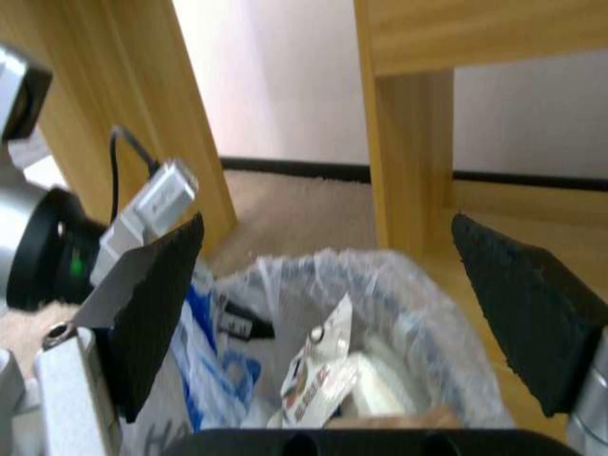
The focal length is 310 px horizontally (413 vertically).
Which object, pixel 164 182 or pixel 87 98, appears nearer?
pixel 164 182

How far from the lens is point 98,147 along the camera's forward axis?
740mm

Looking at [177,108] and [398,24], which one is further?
[177,108]

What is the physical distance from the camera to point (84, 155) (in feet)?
2.409

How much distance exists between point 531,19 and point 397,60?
0.122 meters

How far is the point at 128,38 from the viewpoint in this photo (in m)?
0.763

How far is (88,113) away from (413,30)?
29.02 inches

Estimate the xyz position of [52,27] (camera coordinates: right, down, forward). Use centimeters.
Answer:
(-53.6, -31.9, 64.8)

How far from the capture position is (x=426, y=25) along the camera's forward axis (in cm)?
31.5

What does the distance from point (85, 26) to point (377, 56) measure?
0.701 m

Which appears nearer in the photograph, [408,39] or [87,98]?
[408,39]

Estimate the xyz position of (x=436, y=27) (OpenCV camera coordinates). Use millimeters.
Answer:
(133, -153, 311)

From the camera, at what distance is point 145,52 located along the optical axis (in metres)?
0.800

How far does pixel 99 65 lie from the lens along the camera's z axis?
28.36 inches

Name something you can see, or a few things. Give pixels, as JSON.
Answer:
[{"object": "white wrapper", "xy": [316, 373]}]

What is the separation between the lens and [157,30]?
818mm

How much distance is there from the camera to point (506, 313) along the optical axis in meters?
0.096

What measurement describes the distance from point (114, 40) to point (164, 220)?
2.350 ft
